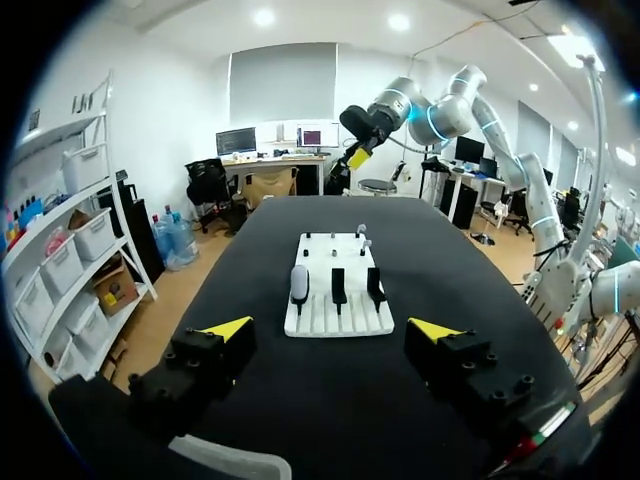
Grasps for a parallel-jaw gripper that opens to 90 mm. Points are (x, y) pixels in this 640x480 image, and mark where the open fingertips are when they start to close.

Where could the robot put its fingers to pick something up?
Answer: [[285, 291], [315, 291]]

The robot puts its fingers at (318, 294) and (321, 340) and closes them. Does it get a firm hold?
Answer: No

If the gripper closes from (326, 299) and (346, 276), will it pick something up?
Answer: No

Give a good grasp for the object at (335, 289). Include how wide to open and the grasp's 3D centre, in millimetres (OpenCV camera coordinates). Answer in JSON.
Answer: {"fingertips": [[325, 296], [350, 295]], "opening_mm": 41, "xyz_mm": [13, 82, 327]}

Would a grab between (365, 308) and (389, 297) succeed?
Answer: Yes

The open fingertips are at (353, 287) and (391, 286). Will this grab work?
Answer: Yes

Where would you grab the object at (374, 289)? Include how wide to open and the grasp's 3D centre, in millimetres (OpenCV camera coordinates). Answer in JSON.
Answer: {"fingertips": [[355, 288], [391, 289]], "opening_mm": 61, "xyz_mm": [73, 74, 338]}

